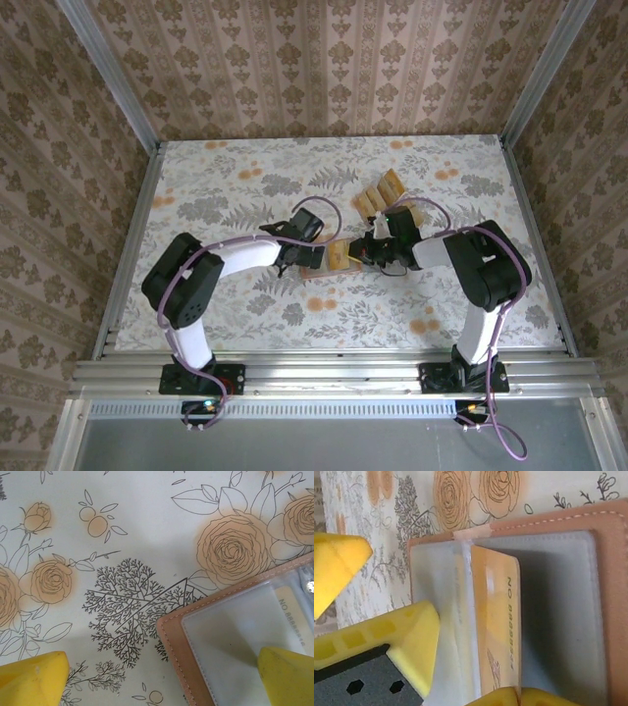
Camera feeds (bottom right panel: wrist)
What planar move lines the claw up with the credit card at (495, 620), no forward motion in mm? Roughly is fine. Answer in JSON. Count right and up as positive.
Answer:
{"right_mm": -7, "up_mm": 14}
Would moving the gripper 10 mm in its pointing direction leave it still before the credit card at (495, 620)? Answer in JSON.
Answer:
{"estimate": true}
